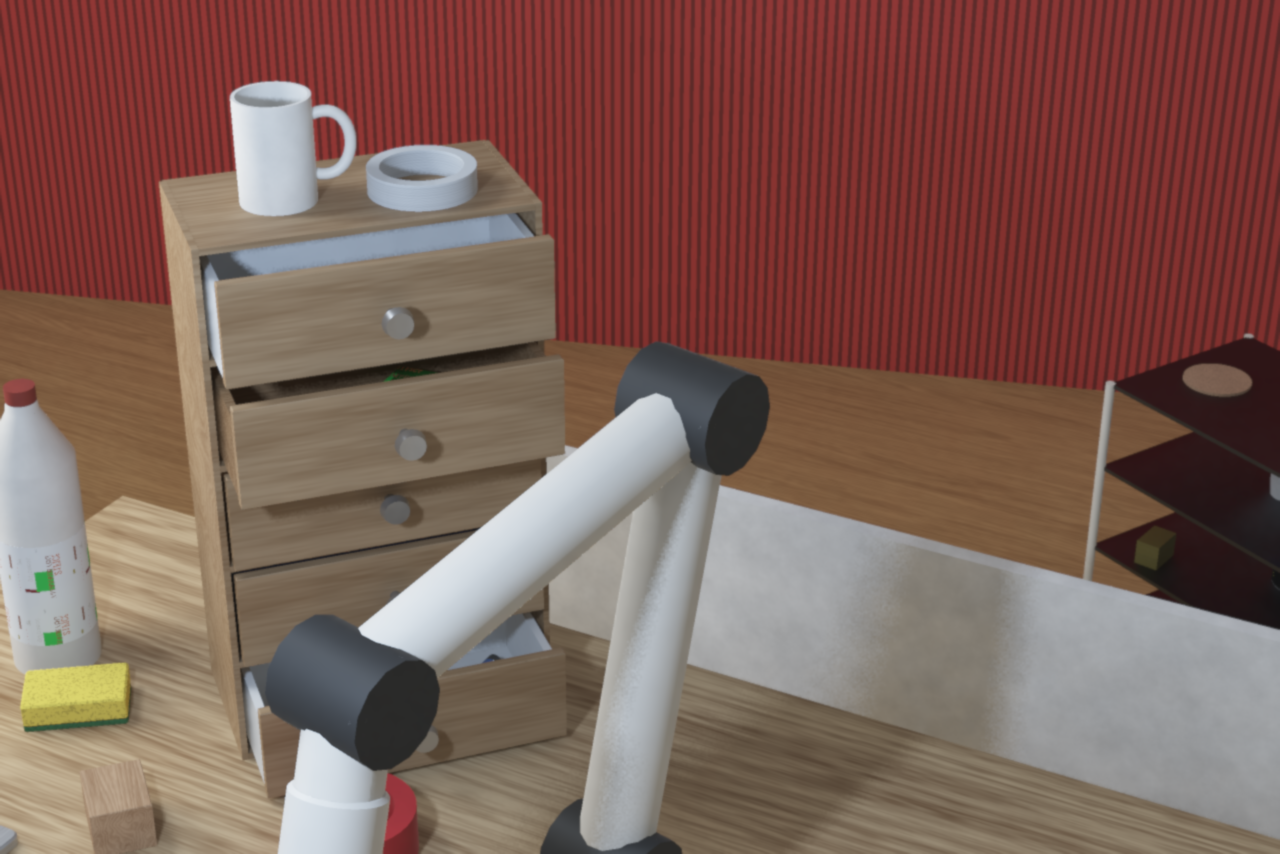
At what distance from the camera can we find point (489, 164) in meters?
2.03

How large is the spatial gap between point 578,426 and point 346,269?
8.382ft

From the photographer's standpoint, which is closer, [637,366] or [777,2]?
[637,366]

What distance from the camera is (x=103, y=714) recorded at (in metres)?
2.15

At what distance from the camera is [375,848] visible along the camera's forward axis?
152.6 centimetres

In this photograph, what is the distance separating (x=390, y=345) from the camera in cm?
189.3

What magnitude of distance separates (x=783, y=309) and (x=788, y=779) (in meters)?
2.58

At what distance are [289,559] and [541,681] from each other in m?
0.27

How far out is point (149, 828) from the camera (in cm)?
198.4

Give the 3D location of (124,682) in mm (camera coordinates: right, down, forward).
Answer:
(-508, 252, 2170)

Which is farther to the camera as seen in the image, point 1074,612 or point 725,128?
point 725,128

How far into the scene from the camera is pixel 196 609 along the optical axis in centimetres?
234.2

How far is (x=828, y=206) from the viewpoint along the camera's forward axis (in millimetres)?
4471

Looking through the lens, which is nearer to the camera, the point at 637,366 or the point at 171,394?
the point at 637,366

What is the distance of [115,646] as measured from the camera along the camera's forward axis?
228.0cm

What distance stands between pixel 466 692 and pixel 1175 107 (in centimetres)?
262.0

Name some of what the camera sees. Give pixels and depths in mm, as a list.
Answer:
- bottle [43, 540]: 2153 mm
- sponge [76, 697]: 2147 mm

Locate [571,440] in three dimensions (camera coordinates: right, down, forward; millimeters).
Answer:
(-135, 27, 4344)
